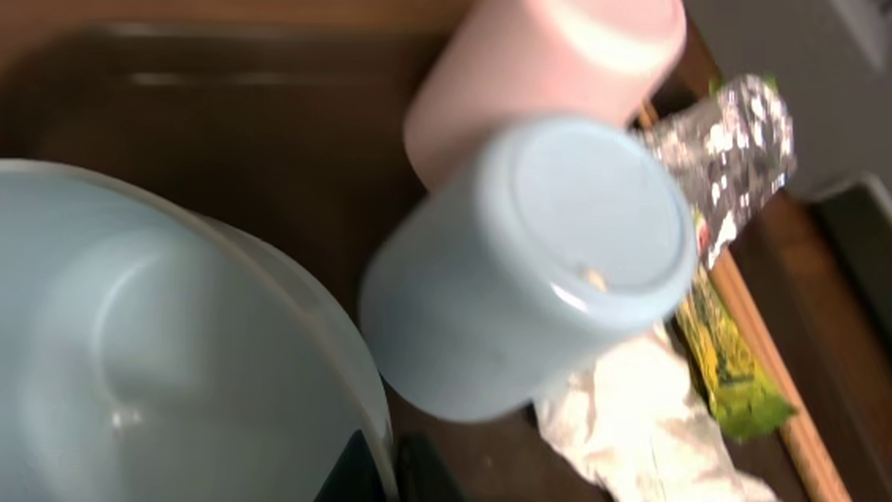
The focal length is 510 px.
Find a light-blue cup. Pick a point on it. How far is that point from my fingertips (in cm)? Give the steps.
Where the fingertips would meet: pixel (385, 455), depth ≈ 9.5 cm
Light-blue cup: pixel (535, 264), depth ≈ 10.7 cm
Forward = object depth - fingertip depth = 10.7 - 9.5 = 1.2 cm
Right of the fingertips ≈ 3.1 cm
Down from the fingertips ≈ -3.6 cm
Total distance = √(forward² + right² + down²) = √(1.2² + 3.1² + (-3.6)²) = 4.9 cm
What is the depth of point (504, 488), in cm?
17.1
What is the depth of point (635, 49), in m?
0.141
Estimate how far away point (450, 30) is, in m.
0.245
